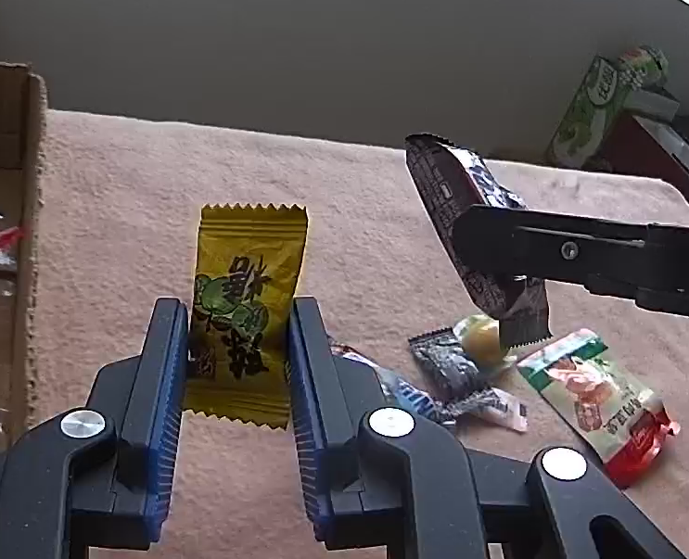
| distance from camera to point (612, 328) | 14.6 in |
| point (600, 339) depth from viewpoint | 13.8 in |
| shallower of point (475, 59) and point (601, 427) | point (601, 427) |
| point (609, 356) or point (316, 75) in front | point (609, 356) |
| measured distance point (316, 75) to point (600, 339) | 25.7 in |
| point (279, 62) z-depth | 32.1 in |
| true distance point (612, 328) to point (475, 59) | 27.1 in |
| point (601, 427) to point (609, 356) straight line | 2.8 in |
